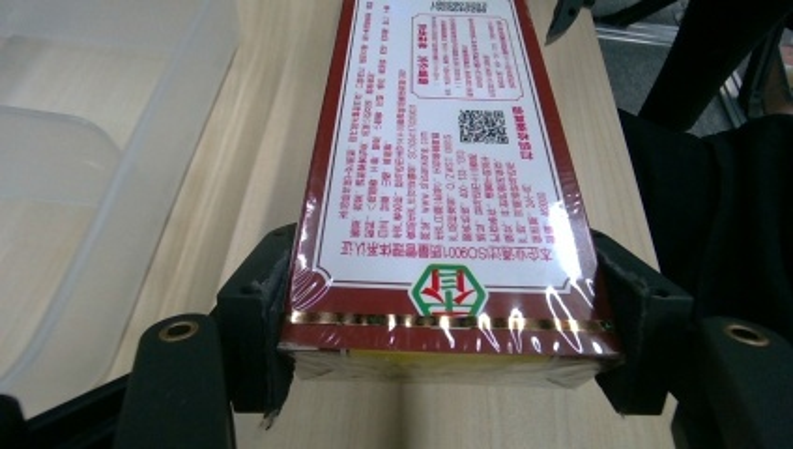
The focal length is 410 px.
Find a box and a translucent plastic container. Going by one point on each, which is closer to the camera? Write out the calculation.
Box: at (444, 266), depth ~ 8.0 cm
Translucent plastic container: at (115, 64), depth ~ 22.4 cm
Compare the depths: 8.0 < 22.4
Closer to the camera: box
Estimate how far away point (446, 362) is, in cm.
7.7
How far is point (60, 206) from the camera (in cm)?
18.0
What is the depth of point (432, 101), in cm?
10.8
